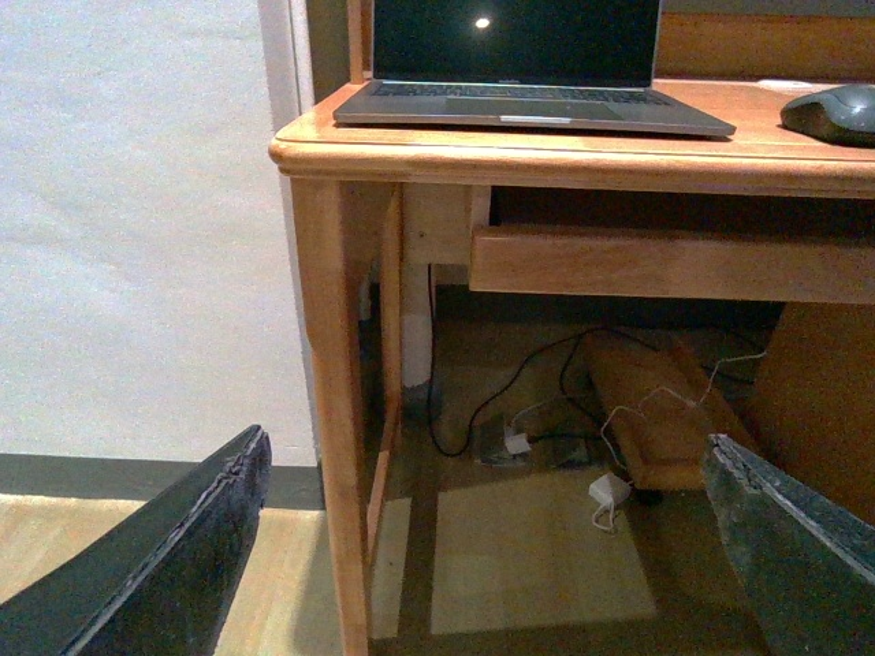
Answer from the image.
Input: Compute the distance along the gripper's forward axis from the finger tips to the desk leg @ (337, 412). (Unit: metres)
Output: 0.324
Input: Say the move that gets the fingers lined up with the mouse @ (836, 114). (Unit: metres) Use signs: + is left and down.
Output: [-0.285, -0.012]
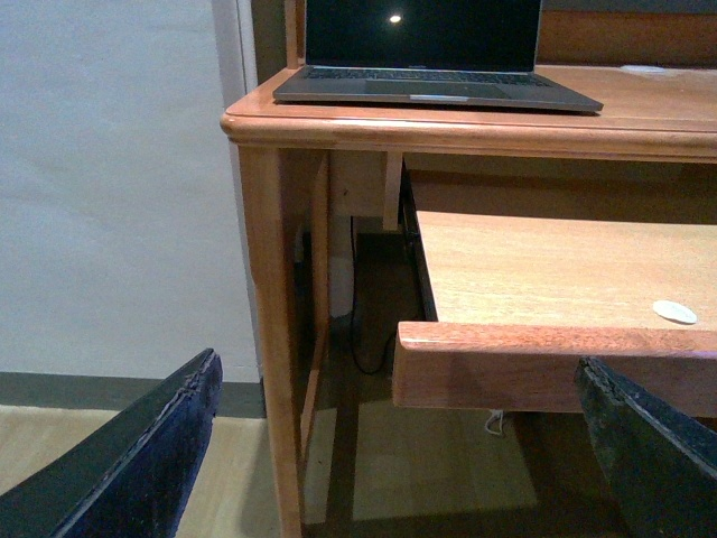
Input: Compute the distance along the gripper's forward axis from the finger tips to the desk leg @ (270, 337). (Unit: metres)
Output: 0.324
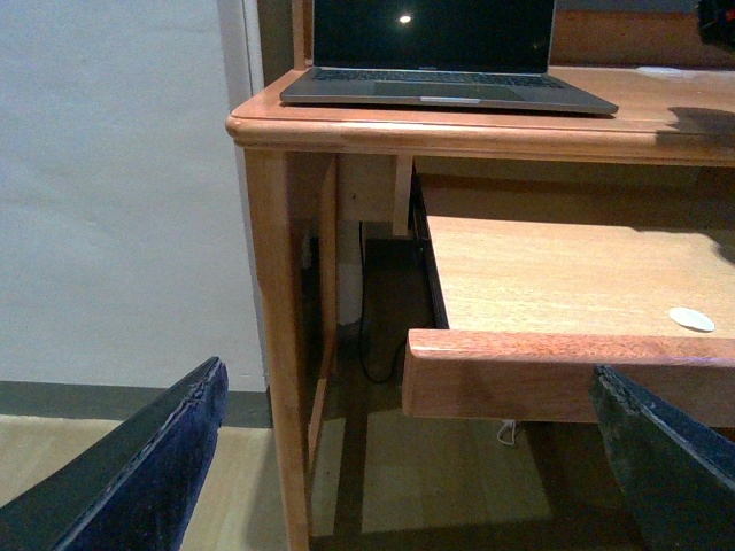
Input: Compute the distance along the gripper's forward axis from the finger tips to the small white disc @ (691, 318). (Unit: metres)
Output: 0.155
